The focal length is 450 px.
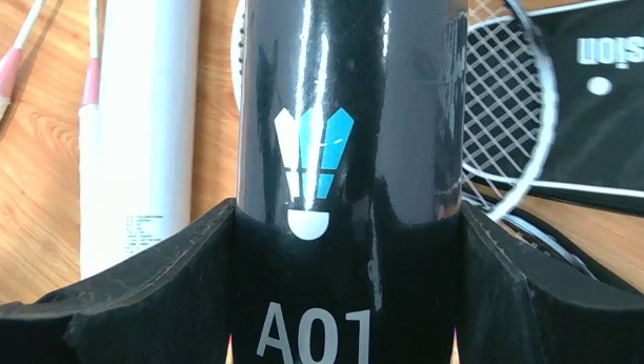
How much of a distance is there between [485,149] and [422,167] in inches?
6.90

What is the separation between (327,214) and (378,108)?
0.087 ft

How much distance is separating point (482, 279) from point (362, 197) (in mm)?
32

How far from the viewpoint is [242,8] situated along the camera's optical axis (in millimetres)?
347

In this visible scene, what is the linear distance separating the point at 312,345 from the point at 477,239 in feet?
0.149

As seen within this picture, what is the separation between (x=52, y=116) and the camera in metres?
0.406

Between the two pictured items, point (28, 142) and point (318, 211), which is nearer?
point (318, 211)

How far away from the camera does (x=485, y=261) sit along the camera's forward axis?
3.83 inches

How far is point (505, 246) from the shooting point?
99 millimetres

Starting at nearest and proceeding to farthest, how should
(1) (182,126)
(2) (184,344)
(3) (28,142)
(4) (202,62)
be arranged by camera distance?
(2) (184,344), (1) (182,126), (4) (202,62), (3) (28,142)

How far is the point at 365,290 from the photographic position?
103 mm

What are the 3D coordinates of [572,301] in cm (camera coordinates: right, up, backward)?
(3.6, -1.7, -6.3)

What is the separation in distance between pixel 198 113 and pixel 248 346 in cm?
27.0

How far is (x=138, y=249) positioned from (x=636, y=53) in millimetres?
326

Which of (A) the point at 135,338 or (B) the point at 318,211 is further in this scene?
(B) the point at 318,211

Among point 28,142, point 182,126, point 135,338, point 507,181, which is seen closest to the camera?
point 135,338

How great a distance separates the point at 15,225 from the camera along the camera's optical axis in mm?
406

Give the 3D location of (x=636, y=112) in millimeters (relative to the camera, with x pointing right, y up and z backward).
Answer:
(178, 39, -244)

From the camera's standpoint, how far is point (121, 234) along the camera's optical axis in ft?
0.980

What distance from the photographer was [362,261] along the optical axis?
0.103 meters

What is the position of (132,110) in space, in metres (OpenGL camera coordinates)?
(-0.128, 0.048, -0.308)

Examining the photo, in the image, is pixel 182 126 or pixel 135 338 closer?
pixel 135 338

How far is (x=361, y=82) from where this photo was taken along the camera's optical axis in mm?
101
